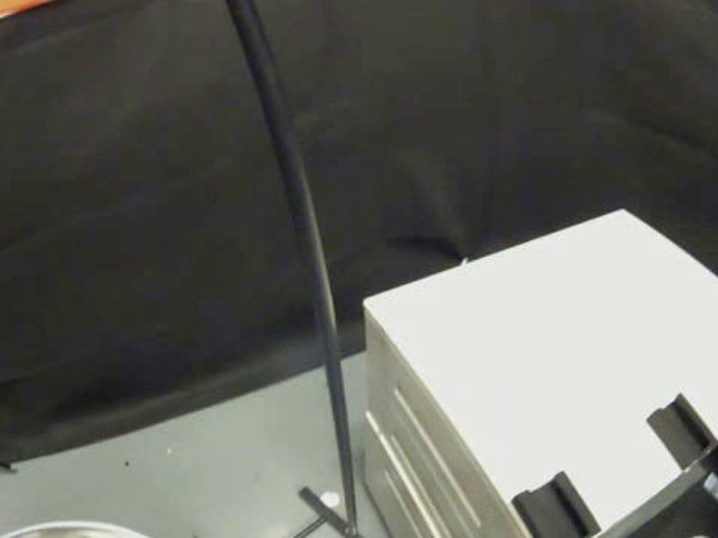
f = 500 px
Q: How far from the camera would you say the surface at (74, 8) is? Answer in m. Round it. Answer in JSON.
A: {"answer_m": 0.60}
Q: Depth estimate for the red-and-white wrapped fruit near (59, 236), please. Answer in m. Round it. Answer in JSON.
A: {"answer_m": null}
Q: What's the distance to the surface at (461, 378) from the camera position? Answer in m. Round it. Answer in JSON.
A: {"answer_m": 0.51}
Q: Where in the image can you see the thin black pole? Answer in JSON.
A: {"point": [294, 173]}
